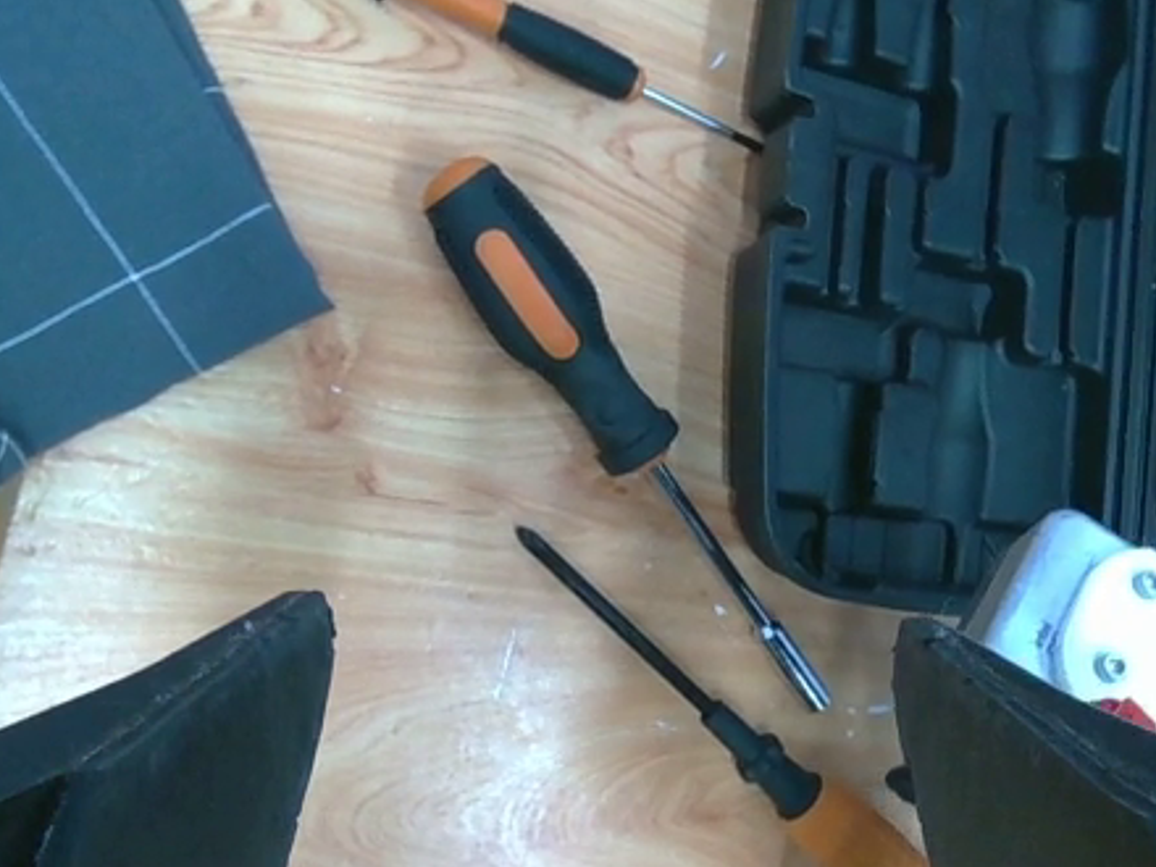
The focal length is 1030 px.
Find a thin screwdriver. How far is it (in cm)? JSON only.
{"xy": [529, 290], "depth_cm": 27.2}
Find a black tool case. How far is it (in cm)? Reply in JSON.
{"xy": [1089, 256], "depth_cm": 34.8}
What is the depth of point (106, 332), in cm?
25.3
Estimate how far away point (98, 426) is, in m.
0.261
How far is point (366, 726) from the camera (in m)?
0.286
